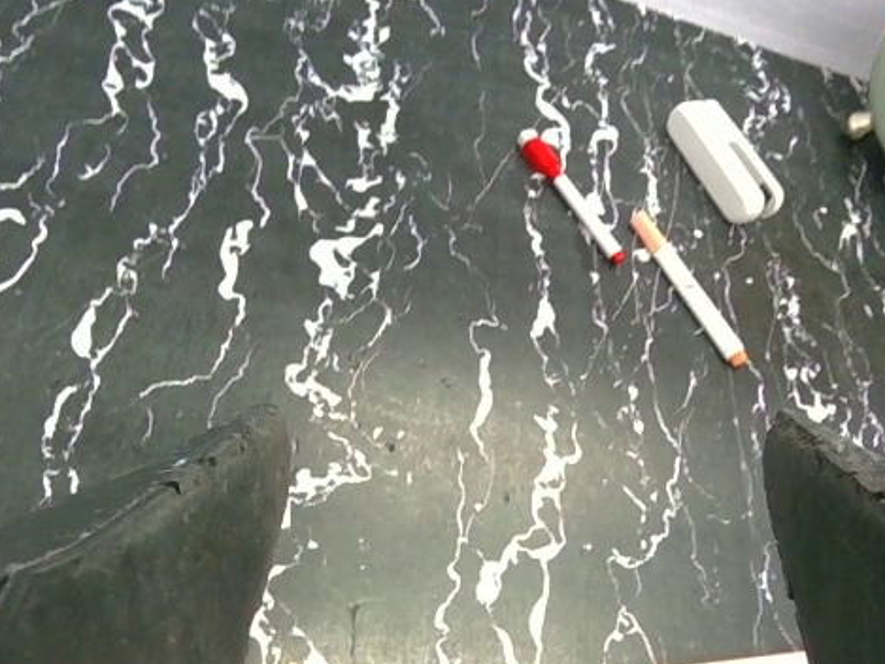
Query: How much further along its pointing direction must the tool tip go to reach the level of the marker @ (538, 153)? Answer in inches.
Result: Around 14.0 inches forward.
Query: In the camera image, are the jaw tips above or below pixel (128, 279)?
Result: The jaw tips appear below pixel (128, 279) in the camera image.
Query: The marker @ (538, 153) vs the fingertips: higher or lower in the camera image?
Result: The marker @ (538, 153) is higher in the camera image.
